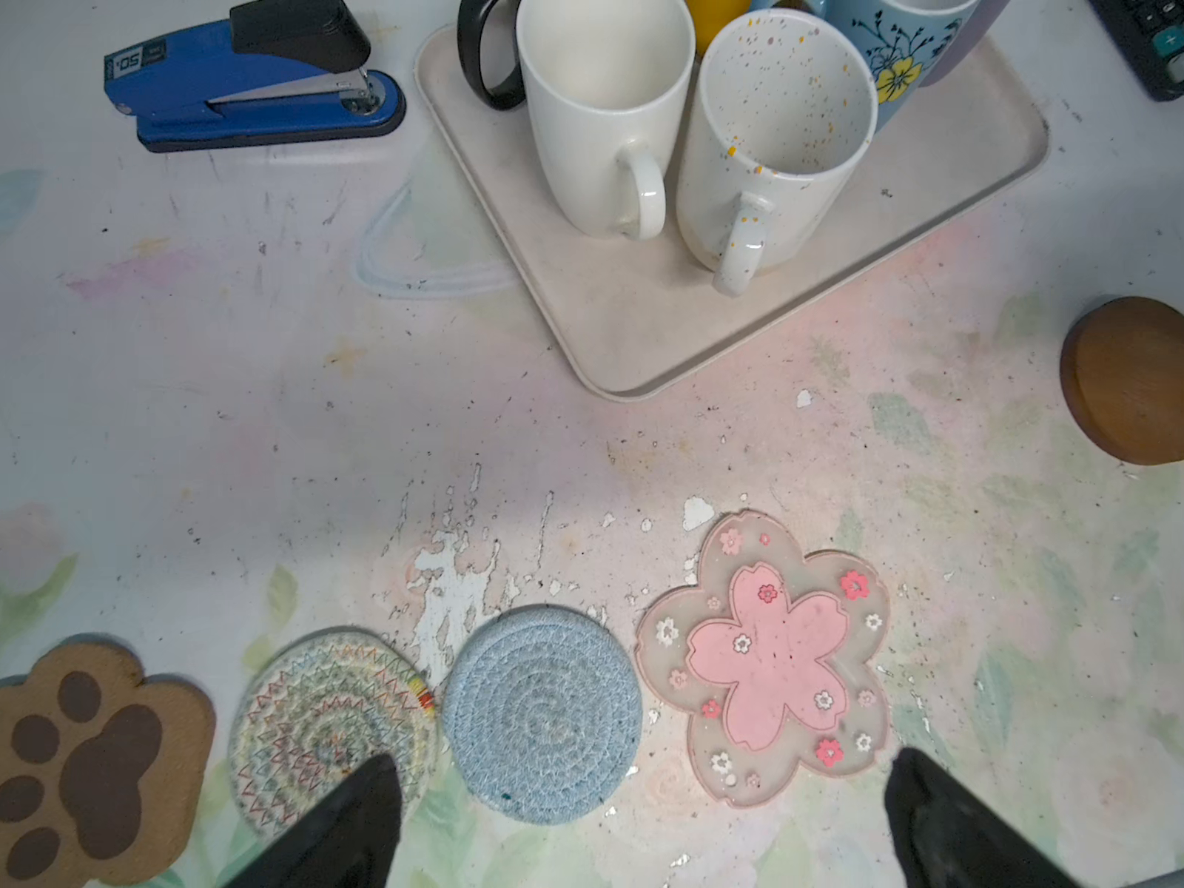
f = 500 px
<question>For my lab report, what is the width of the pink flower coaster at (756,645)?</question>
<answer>5.6 inches.</answer>
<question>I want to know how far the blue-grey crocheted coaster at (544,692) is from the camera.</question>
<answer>11.0 inches.</answer>
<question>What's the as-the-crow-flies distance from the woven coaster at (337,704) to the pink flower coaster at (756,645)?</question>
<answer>9.3 inches.</answer>
